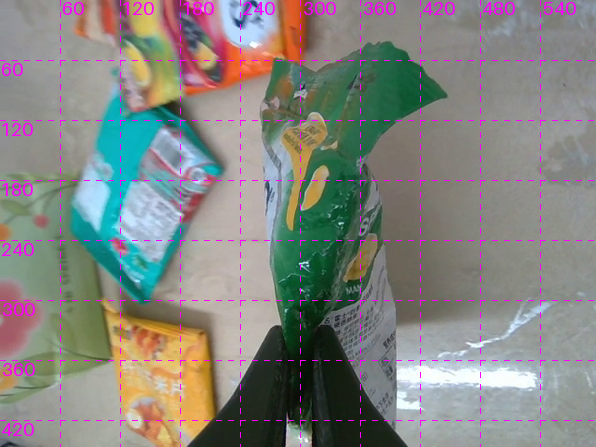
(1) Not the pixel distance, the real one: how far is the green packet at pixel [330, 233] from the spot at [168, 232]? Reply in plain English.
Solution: Straight-line distance, the green packet at pixel [330, 233] to the spot at [168, 232]: 23.3 centimetres.
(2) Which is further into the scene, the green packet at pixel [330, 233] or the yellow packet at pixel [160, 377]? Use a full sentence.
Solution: Comparing how far the green packet at pixel [330, 233] and the yellow packet at pixel [160, 377] are from the camera, the farther is the yellow packet.
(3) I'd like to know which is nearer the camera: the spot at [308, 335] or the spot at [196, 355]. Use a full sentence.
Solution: Weighing the spot at [308, 335] against the spot at [196, 355] for camera distance, the nearer is the spot at [308, 335].
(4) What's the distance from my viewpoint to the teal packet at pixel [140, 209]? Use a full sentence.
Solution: Looking through the camera, the teal packet at pixel [140, 209] is about 28.9 centimetres away.
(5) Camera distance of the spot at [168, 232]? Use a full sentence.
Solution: Measured from the camera, the spot at [168, 232] is 28.6 centimetres away.
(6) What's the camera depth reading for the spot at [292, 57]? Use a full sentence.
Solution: From where the picture was taken, the spot at [292, 57] is about 21.3 centimetres away.
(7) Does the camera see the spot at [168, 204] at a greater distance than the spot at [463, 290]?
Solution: Yes.
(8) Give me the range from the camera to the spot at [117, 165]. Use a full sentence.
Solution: The camera sees the spot at [117, 165] at a depth of 29.0 centimetres.
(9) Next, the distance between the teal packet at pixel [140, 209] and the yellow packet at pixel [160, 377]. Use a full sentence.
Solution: Between the teal packet at pixel [140, 209] and the yellow packet at pixel [160, 377], the distance is 14.6 centimetres.
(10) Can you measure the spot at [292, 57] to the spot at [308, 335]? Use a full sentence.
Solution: The estimated distance from the spot at [308, 335] to the spot at [292, 57] is 17.6 centimetres.
